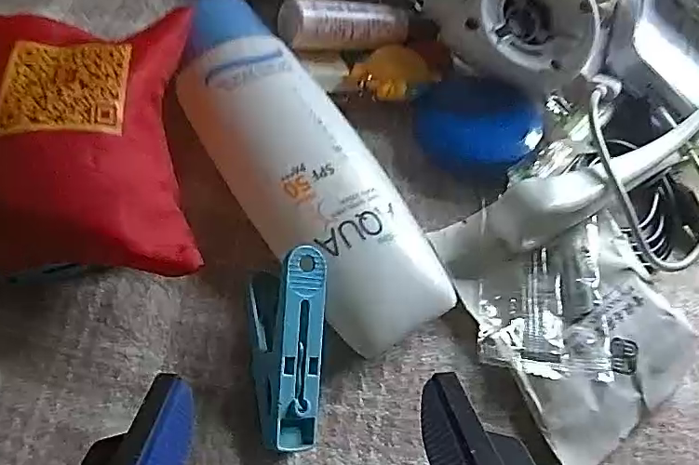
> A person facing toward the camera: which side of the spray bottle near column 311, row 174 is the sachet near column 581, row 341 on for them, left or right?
left
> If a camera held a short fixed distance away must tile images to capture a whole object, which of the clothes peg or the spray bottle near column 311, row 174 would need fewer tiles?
the clothes peg
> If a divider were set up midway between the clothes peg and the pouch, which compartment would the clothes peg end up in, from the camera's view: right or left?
right
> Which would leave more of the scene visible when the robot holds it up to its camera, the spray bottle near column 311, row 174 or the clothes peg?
the clothes peg
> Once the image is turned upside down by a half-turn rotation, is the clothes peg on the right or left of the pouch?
left
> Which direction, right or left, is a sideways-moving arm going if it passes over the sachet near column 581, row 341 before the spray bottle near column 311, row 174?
left
